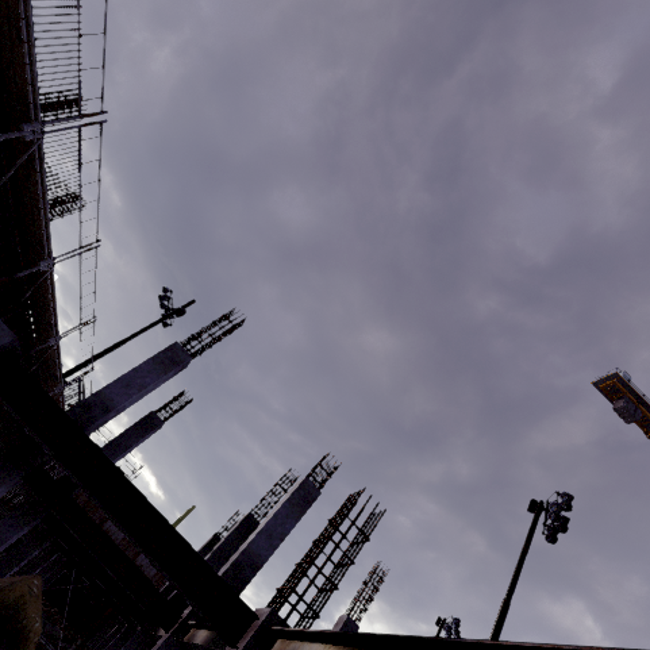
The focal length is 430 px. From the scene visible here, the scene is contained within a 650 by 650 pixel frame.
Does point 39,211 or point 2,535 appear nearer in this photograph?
point 39,211

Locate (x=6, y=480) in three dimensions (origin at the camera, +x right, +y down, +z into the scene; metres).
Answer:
(-6.31, 3.13, 8.35)

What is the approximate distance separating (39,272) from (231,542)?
33.6ft

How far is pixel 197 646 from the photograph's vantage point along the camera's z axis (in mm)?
6447

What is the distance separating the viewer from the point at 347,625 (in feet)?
46.4

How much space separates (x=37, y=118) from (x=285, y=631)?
9690 mm

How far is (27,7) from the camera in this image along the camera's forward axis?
7076 millimetres

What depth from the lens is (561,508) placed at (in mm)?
19005

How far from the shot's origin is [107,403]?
997cm

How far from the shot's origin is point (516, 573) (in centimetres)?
1768

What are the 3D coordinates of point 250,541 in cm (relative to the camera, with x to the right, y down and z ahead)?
(-173, 508, 966)

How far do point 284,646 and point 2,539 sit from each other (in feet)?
37.5

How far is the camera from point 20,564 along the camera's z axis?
15.2 metres

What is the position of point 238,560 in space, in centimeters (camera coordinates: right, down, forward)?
(-195, 536, 934)

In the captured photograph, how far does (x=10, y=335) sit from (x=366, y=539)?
5221 millimetres

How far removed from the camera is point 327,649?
3628 millimetres

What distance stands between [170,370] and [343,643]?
8.80m

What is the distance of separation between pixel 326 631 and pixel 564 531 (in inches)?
865

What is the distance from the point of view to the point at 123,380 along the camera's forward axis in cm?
1043
